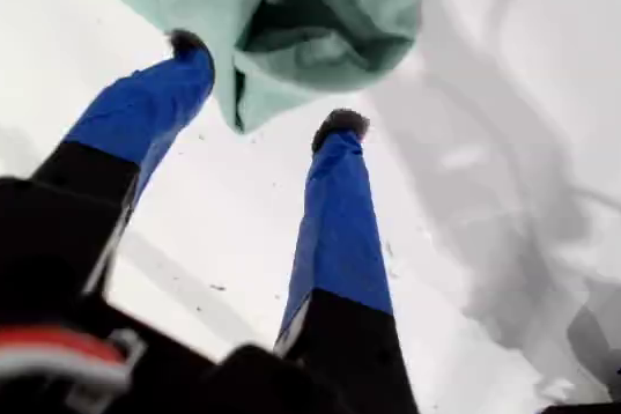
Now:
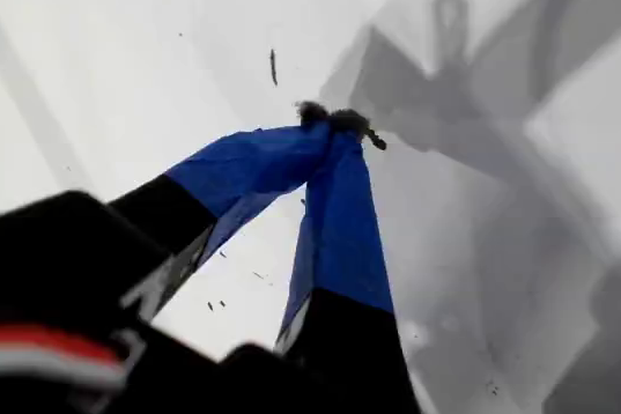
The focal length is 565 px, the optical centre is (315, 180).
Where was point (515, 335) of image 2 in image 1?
[553, 283]
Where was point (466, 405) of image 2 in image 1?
[527, 327]
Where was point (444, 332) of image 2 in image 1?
[509, 290]
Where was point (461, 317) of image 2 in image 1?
[519, 280]
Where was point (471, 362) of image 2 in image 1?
[528, 303]
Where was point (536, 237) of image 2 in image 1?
[559, 230]
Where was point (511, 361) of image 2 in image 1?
[552, 297]
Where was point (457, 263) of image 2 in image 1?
[513, 251]
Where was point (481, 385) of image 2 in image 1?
[535, 314]
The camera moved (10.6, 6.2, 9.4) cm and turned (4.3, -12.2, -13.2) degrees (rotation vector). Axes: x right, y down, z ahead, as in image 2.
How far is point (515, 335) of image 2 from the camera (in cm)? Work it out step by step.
Match in image 1: (553, 283)
Lens distortion: small
Corrected for the turn = (553, 283) rotated by (-4.3, 12.2, 13.2) degrees = (676, 417)
Shift in x = 676 - 515 = 161 px
Pixels from centre = 676 - 315 = 361 px
Depth = (focal length × move right - pixels from centre × move ahead) / shift = (565 × 10.6 - 361 × 9.4) / 161 = (5989 - 3393.4) / 161 = 2595.6 / 161 = 16.1 cm
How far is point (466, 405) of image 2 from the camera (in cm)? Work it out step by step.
Match in image 1: (527, 327)
Lens distortion: small
Corrected for the turn = (527, 327) rotated by (-4.3, 12.2, 13.2) degrees = (634, 458)
Shift in x = 634 - 466 = 168 px
Pixels from centre = 634 - 315 = 319 px
Depth = (focal length × move right - pixels from centre × move ahead) / shift = (565 × 10.6 - 319 × 9.4) / 168 = (5989 - 2998.6) / 168 = 2990.4 / 168 = 17.8 cm
